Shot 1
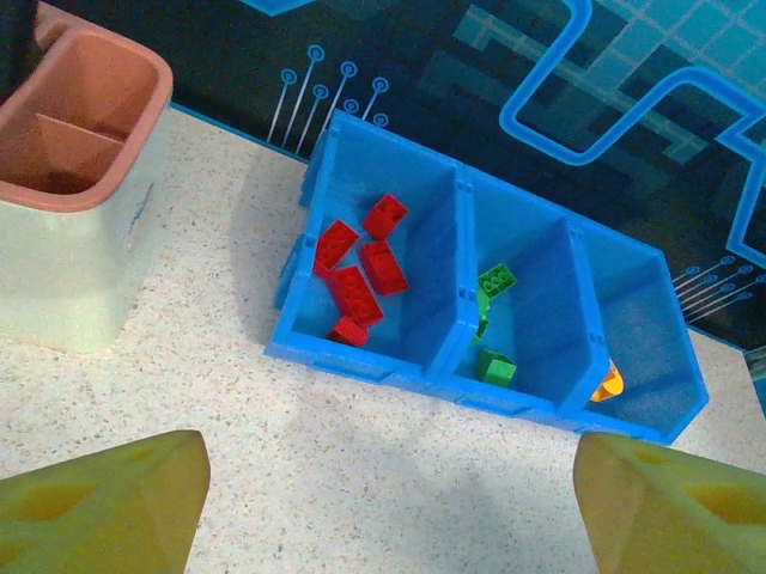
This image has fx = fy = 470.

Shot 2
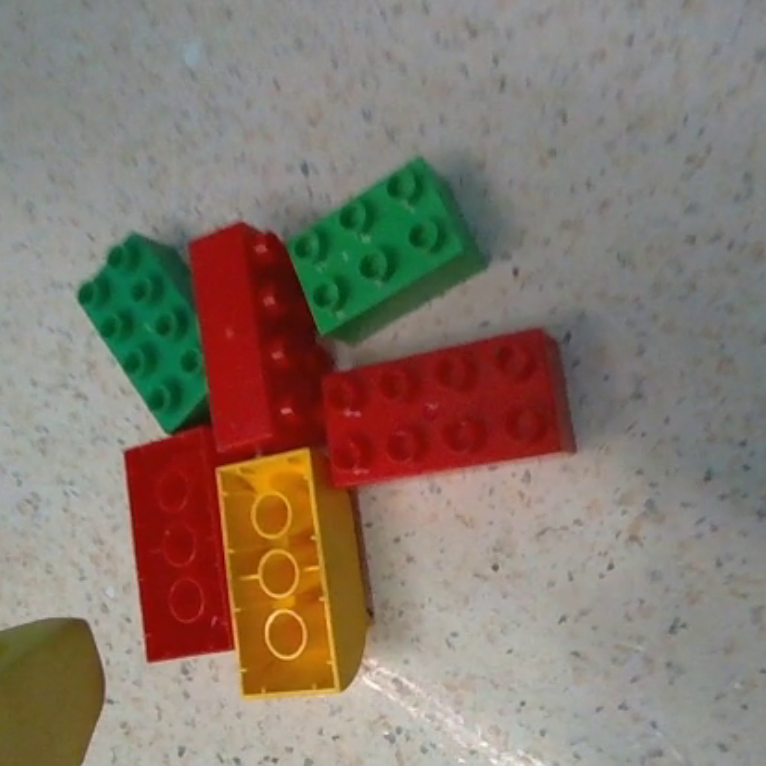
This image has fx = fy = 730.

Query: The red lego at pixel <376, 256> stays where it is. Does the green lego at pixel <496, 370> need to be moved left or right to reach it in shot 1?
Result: left
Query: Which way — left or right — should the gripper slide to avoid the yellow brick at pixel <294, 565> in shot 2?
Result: right
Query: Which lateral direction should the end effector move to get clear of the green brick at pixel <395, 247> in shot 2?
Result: right
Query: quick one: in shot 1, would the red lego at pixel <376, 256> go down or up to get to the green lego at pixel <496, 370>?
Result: down
